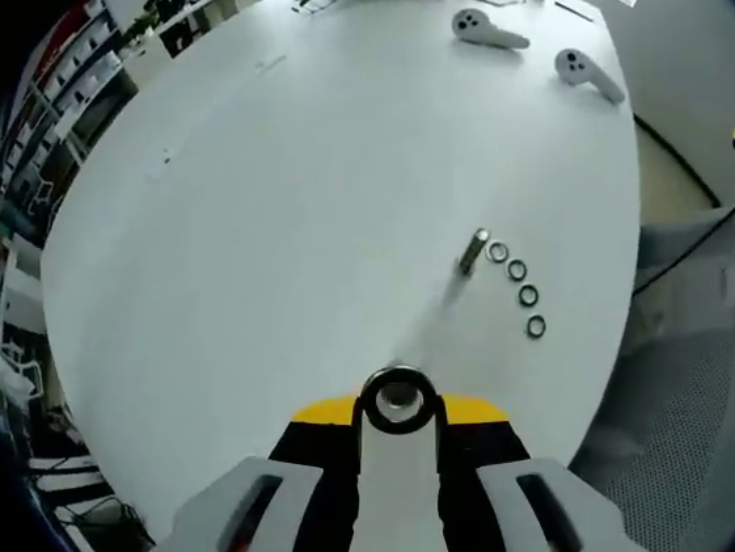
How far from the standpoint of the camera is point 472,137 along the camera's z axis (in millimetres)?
248

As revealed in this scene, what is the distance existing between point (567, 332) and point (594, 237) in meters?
0.101

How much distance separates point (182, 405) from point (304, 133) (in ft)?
1.023

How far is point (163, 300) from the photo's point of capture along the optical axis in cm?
24.1

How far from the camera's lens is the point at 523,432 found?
165mm

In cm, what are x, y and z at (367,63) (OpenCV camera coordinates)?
(-0.8, -30.1, 31.1)

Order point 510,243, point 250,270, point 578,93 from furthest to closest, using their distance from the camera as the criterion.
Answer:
point 578,93, point 250,270, point 510,243

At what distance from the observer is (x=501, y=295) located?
19.9 centimetres

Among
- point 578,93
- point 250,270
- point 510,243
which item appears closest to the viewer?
point 510,243

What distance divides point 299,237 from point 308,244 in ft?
0.038

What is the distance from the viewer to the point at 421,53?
1.020 ft

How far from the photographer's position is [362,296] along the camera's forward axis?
8.42 inches

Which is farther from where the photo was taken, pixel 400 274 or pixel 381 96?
pixel 381 96

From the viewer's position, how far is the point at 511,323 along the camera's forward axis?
192 millimetres

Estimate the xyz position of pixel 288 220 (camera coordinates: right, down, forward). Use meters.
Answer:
(-0.072, -0.050, 0.243)

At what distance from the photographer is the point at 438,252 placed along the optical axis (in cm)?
21.6

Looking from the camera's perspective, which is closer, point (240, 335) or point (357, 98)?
point (240, 335)

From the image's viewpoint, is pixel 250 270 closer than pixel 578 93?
Yes

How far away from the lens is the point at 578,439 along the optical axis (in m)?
0.152

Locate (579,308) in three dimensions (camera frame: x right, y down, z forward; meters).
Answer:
(0.179, 0.029, 0.185)

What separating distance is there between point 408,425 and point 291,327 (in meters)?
0.128

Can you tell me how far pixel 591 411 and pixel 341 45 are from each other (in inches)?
22.95

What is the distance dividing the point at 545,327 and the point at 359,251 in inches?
6.45
